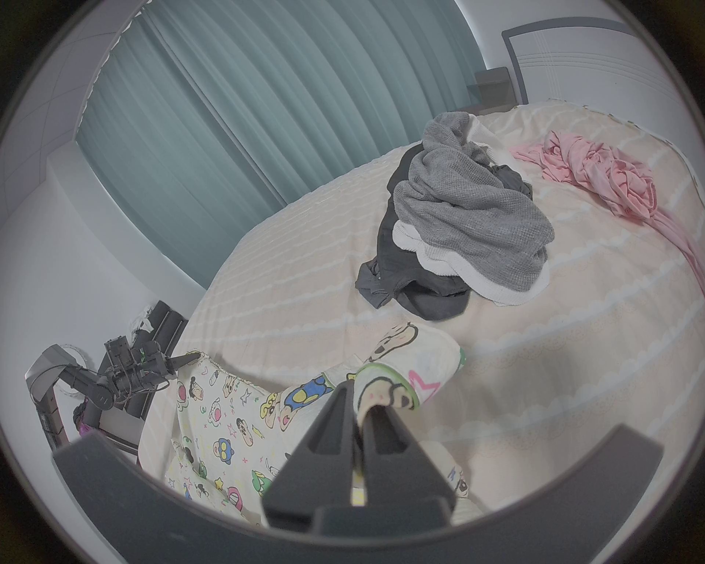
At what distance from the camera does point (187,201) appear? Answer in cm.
Approx. 122.3 cm.
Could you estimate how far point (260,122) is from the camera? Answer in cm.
Approx. 91.8 cm.
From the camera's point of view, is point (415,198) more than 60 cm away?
No.
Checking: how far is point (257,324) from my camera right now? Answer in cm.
Approx. 40.4 cm.
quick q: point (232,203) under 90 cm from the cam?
No.
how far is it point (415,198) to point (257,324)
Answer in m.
Approx. 0.411 m.
